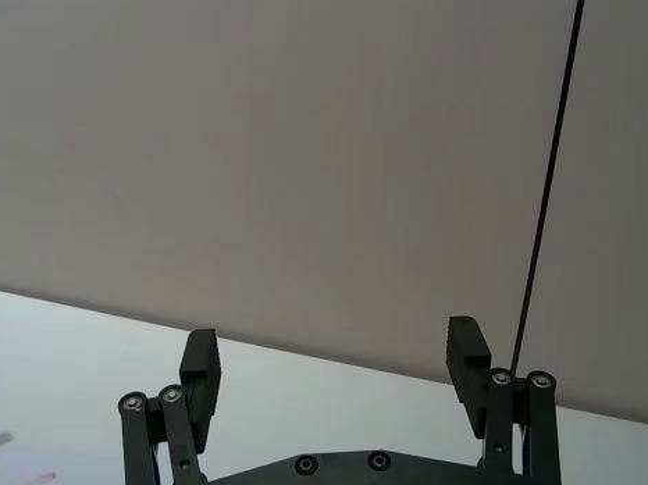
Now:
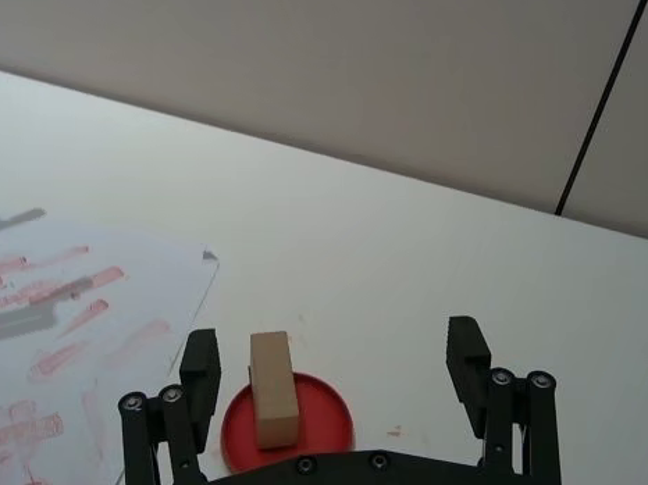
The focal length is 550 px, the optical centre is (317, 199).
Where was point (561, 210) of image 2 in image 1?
hidden
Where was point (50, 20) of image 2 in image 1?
[27, 238]
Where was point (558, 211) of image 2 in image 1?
hidden
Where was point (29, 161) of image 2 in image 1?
out of view
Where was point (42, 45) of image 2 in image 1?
[17, 260]
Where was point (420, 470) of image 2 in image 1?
on the gripper
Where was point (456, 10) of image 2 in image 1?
[393, 222]
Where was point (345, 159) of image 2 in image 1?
[308, 354]
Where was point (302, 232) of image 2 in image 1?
[270, 437]
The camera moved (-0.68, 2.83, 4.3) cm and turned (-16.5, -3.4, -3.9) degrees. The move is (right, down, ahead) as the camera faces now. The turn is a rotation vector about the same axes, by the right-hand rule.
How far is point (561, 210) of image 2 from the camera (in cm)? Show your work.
Match in image 1: hidden, so can't triangulate
Depth by eye: about 41.9 cm
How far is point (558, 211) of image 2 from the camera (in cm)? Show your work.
Match in image 1: hidden, so can't triangulate
Depth by eye: about 42.0 cm
